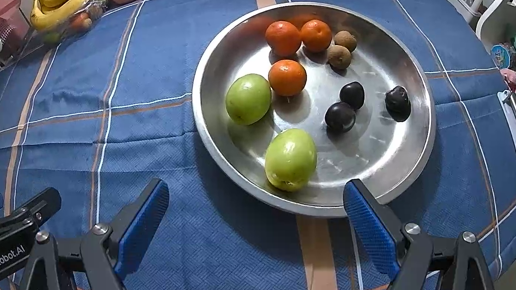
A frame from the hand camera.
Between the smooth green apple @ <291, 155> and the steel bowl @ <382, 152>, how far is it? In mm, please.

That's roughly 98mm.

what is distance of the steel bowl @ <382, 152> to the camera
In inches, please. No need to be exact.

Around 7in.

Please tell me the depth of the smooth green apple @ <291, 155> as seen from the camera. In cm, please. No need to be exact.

About 16cm from the camera.

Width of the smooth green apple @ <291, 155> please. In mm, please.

I'd say 38mm.

